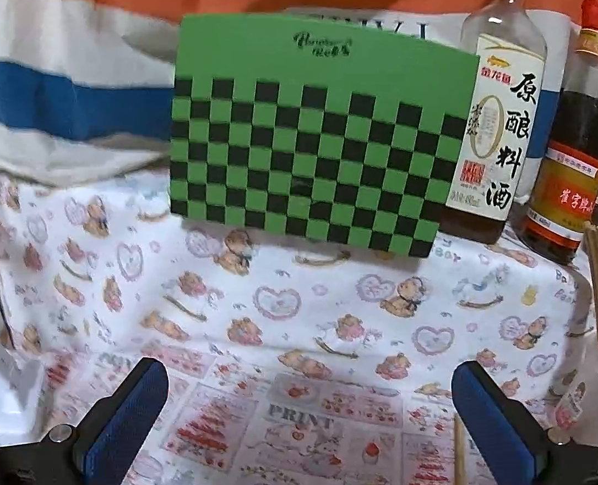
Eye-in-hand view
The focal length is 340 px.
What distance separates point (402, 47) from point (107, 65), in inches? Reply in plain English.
The 3D distance between point (402, 47) and point (107, 65) comes to 8.9 in.
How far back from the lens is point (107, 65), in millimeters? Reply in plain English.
Along the camera's viewing axis, point (107, 65) is 218 mm out.
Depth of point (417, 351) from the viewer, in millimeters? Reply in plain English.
Point (417, 351) has a depth from the camera of 263 mm.
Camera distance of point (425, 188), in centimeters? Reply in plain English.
Along the camera's viewing axis, point (425, 188) is 18.6 cm out.
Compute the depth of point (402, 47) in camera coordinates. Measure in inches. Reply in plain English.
Relative to the camera, point (402, 47) sits at a depth of 6.0 in.
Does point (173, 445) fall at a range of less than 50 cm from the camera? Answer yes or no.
Yes.
